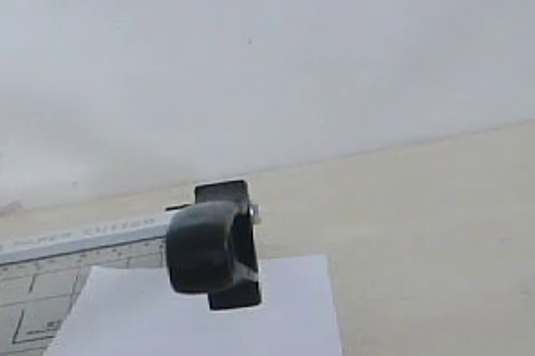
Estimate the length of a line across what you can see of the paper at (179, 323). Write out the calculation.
Actual span ≈ 14.5 cm
Endpoints: (61, 330), (335, 314)
Span in pixels = √((335 − 61)² + (330 − 314)²) = 274 px
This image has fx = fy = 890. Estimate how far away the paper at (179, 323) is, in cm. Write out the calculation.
Depth = focal length × actual span ÷ span in pixels = 890 × 14.5 ÷ 274 = 47.1 cm
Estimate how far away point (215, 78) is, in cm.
64.9
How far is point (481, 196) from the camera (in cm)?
58.0
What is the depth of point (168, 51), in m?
0.64
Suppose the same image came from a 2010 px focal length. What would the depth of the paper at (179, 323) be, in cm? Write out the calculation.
Depth = focal length × actual span ÷ span in pixels = 2010 × 14.5 ÷ 274 = 106.4 cm
